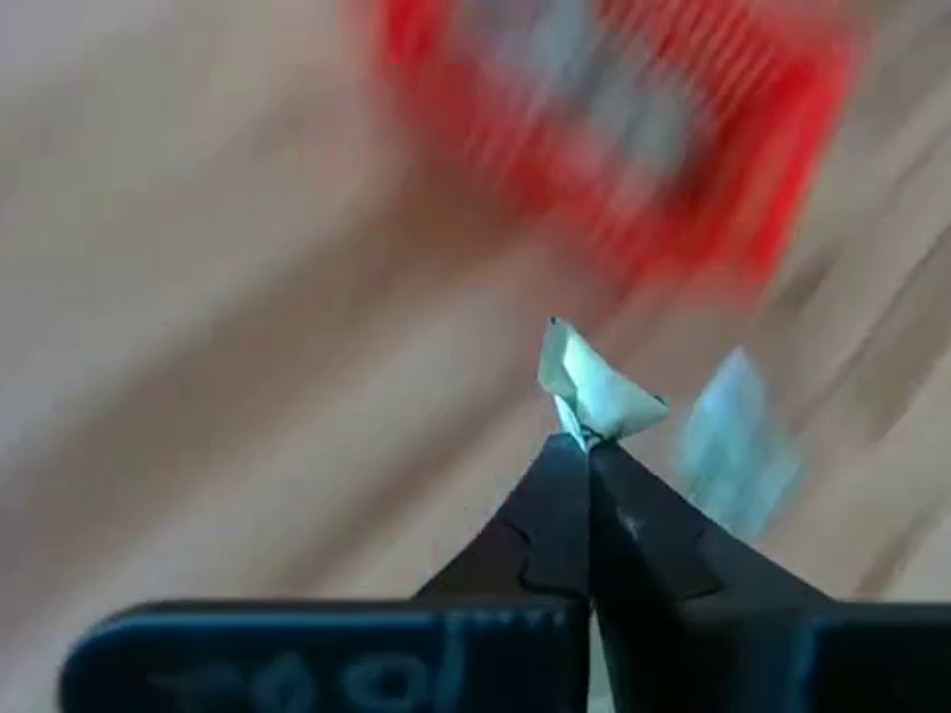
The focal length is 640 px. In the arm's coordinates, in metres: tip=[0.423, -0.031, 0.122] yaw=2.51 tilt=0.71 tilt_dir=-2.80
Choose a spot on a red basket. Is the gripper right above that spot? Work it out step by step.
Red basket: at (767, 58)
Going straight down, the gripper lands at: (410, 490)
Error right in the picture ≈ 0.123 m
Error up in the picture ≈ 0.167 m
Picture right, in the arm's axes = (cos(yaw), sin(yaw)) = (cos(2.51), sin(2.51)) = (-0.807, 0.590)
Picture up, in the arm's axes = (-sin(yaw), cos(yaw)) = (-0.590, -0.807)
Move = error right × picture right + error up × picture up = 0.123 × (-0.807, 0.590) + 0.167 × (-0.590, -0.807) = (-0.198, -0.062) m
Target = tip + move = (0.423, -0.031) + (-0.198, -0.062) = (0.225, -0.093) m
Distance to move = √((-0.198)² + (-0.062)²) = 0.207 m
Lined up (within 0.02 m)? 0.207 ≥ 0.02, so no
